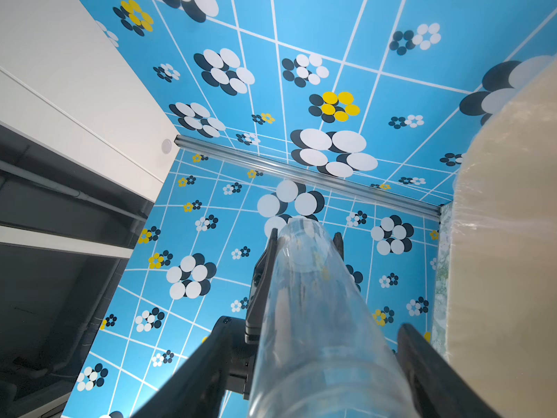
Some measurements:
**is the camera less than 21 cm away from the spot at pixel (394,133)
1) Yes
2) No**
2)

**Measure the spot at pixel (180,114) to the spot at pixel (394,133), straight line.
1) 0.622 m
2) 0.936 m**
1)

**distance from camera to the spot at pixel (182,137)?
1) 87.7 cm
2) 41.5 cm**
1)

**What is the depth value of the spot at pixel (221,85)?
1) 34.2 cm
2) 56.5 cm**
2)

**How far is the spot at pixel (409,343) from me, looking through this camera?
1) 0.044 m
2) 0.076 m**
2)

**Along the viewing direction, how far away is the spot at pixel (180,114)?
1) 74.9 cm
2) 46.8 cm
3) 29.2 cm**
1)

